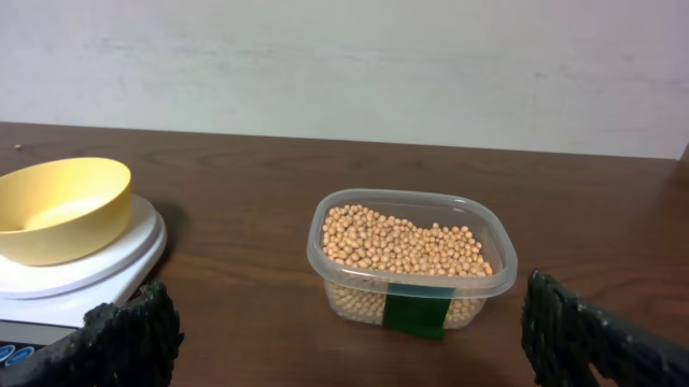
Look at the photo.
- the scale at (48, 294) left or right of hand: left
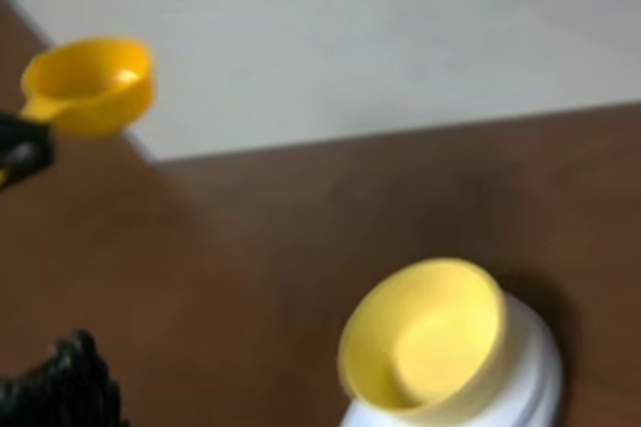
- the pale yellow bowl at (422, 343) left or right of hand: right
